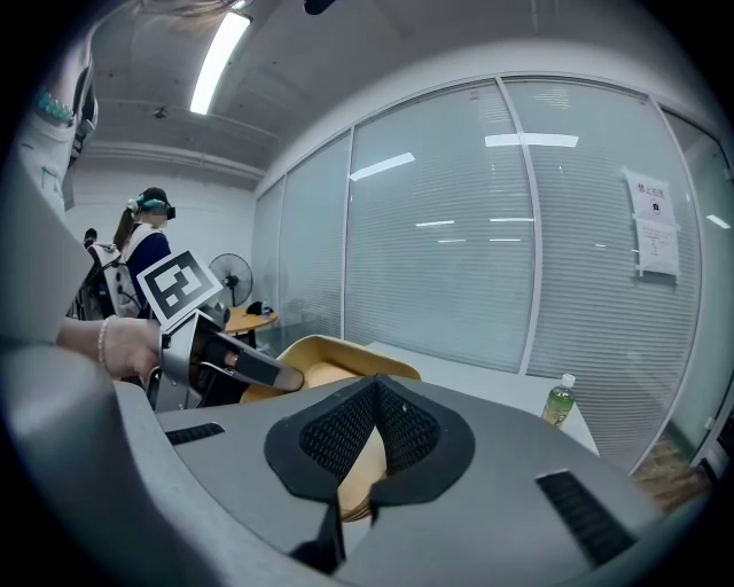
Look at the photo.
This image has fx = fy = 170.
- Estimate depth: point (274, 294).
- Close to 1.83 m.
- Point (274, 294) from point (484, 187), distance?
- Estimated: 2.08 m.
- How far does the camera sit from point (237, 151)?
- Estimated at 1.93 m.
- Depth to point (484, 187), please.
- About 0.66 m from the camera.
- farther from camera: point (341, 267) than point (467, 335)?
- yes
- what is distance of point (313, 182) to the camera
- 1.37 m, roughly.
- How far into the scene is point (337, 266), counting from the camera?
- 1.20 m.
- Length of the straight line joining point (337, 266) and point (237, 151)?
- I'd say 2.95 m.
